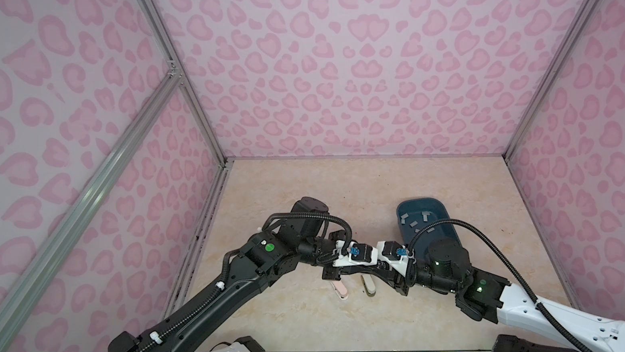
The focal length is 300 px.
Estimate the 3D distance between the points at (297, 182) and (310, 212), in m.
0.633
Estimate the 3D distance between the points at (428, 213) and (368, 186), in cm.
24.3
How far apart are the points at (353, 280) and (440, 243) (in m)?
0.399
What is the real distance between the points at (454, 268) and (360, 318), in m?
0.395
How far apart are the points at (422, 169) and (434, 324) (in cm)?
57.6
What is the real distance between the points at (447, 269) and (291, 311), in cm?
49.5
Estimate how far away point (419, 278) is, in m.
0.626
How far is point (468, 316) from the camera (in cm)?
57.4
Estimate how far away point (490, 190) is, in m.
1.129
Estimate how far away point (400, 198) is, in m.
1.100
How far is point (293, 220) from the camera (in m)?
0.551
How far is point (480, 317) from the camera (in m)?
0.553
